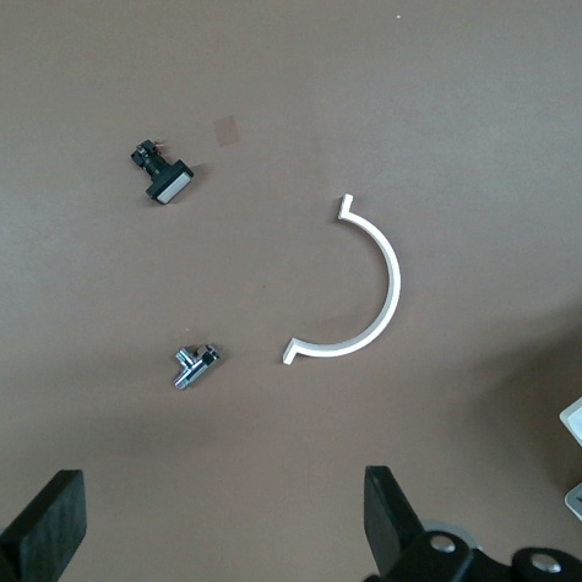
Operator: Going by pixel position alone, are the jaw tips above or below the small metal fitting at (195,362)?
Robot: below
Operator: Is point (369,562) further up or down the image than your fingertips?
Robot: down
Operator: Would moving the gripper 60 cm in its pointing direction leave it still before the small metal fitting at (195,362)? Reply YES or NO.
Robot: NO
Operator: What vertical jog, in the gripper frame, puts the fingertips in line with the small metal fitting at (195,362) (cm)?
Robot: down: 3.9 cm
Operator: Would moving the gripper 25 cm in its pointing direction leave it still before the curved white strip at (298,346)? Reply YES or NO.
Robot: YES
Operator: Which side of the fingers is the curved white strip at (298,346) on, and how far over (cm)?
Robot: right: 5.4 cm
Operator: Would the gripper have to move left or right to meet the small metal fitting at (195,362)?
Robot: left
